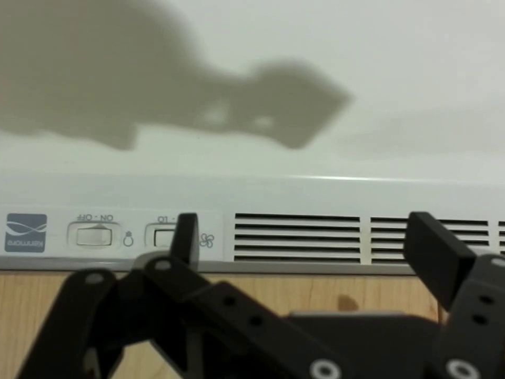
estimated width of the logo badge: 2.3 centimeters
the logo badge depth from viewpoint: 23.0 centimeters
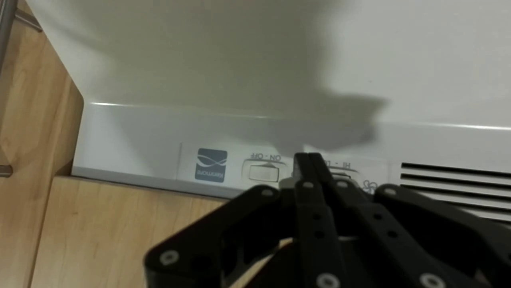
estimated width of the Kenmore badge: 2.3 centimeters
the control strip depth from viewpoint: 20.6 centimeters
